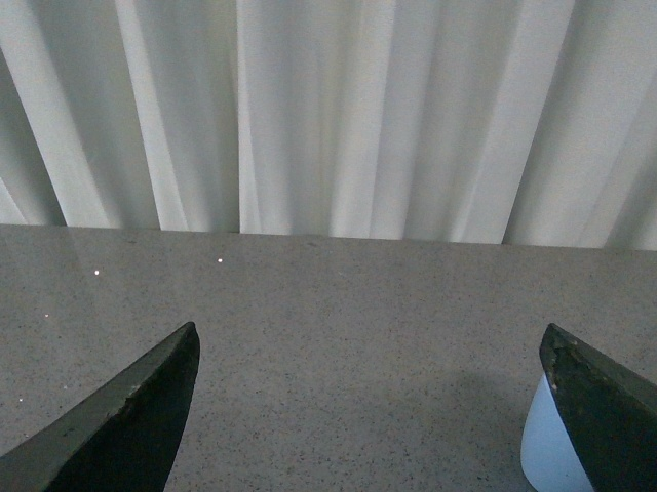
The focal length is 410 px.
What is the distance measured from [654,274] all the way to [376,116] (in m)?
0.48

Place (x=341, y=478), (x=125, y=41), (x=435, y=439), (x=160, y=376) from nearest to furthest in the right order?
(x=160, y=376), (x=341, y=478), (x=435, y=439), (x=125, y=41)

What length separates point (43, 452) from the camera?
6.0cm

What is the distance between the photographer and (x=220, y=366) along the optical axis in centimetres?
43.9

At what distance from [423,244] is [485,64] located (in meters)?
0.28

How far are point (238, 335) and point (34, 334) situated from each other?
9.25 inches

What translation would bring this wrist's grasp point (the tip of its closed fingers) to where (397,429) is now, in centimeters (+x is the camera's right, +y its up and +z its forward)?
(5.6, -14.4, 27.7)

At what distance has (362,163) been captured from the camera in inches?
23.41

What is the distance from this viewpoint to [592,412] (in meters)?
0.08

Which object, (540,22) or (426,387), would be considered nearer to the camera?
(426,387)

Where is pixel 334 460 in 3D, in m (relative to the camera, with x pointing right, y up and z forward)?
(0.005, -0.181, 0.352)

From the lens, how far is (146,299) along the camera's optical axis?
1.736 ft

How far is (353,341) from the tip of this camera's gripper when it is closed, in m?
0.38

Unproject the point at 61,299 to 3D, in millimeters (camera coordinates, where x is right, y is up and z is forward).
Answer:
(-345, -62, 524)

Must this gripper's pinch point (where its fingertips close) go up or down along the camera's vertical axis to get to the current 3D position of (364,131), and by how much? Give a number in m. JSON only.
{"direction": "up", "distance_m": 0.188}

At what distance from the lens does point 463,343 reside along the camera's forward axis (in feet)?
1.57

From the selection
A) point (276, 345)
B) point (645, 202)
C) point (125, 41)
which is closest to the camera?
point (276, 345)

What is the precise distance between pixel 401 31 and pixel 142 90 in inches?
13.49

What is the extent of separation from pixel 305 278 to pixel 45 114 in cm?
43.2

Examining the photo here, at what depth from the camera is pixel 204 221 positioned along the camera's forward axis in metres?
0.67

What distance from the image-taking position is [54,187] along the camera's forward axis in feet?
2.12

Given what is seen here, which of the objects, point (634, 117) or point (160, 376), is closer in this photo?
point (160, 376)

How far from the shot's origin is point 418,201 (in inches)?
25.57

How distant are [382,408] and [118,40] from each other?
55.8cm

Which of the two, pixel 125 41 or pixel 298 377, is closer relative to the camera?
pixel 298 377

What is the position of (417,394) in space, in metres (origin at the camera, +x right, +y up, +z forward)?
(0.090, -0.144, 0.415)

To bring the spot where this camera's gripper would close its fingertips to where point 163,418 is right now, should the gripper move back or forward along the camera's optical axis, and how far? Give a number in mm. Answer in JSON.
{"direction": "back", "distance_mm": 20}
